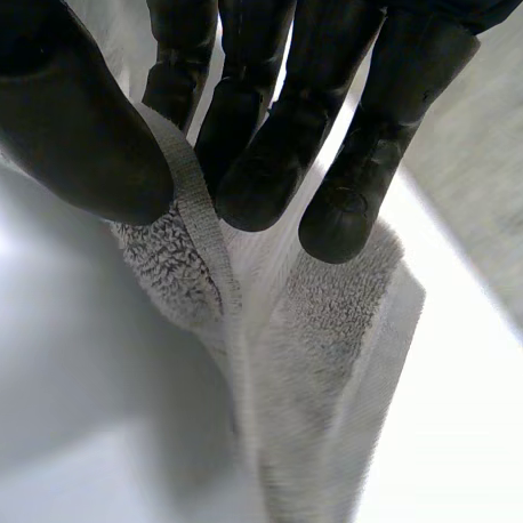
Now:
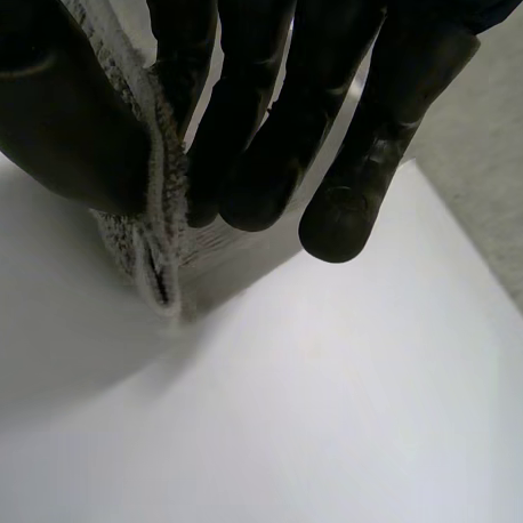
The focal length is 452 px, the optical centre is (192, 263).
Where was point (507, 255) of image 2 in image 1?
out of view
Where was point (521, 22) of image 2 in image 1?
out of view
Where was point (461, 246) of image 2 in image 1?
out of view
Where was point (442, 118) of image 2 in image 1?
out of view
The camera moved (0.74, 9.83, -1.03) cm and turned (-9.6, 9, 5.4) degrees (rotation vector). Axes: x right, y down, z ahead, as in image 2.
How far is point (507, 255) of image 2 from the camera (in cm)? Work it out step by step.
Match in image 1: out of view, so can't triangulate
Depth ≈ 57.7 cm
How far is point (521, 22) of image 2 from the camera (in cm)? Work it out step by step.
Match in image 1: out of view, so can't triangulate
Depth ≈ 49.7 cm
